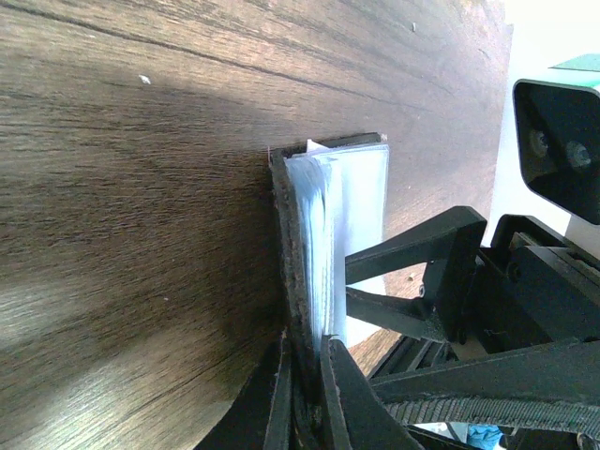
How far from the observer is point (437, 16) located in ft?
0.860

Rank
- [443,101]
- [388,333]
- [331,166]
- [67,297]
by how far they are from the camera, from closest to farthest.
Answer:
[67,297] < [331,166] < [388,333] < [443,101]

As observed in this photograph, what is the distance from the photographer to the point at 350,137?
0.181m

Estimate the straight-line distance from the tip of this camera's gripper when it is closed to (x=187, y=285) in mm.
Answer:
42

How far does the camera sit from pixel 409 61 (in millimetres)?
230

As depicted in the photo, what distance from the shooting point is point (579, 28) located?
0.555 meters

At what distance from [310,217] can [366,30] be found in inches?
4.91

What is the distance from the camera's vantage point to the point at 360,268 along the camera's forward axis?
0.156 metres

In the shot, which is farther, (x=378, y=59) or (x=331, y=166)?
(x=378, y=59)

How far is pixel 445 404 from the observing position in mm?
91

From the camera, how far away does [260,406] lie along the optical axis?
6.1 centimetres

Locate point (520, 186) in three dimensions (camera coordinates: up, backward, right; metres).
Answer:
(0.072, -0.627, 0.373)

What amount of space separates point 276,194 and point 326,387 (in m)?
0.062

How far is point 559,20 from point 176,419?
0.737m

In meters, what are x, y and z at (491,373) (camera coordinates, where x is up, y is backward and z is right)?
(-0.037, -0.092, 0.047)

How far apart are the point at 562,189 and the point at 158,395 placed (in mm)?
149

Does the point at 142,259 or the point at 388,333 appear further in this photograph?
the point at 388,333

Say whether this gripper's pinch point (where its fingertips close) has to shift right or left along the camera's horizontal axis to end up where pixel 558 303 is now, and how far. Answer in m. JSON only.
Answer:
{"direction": "right", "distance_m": 0.081}

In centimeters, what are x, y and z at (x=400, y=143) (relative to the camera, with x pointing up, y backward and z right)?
(5.5, -23.8, 6.3)

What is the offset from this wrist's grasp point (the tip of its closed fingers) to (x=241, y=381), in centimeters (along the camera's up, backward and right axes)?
(-2.3, -4.2, -2.4)

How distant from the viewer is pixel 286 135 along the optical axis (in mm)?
140

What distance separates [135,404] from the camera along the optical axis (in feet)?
0.330

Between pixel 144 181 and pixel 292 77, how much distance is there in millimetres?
73

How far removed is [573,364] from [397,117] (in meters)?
0.173

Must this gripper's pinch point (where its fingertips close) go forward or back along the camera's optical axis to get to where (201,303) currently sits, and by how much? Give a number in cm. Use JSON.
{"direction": "forward", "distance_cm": 2.1}

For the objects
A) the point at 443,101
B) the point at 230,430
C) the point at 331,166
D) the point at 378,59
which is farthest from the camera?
the point at 443,101

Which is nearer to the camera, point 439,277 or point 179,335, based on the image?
point 179,335
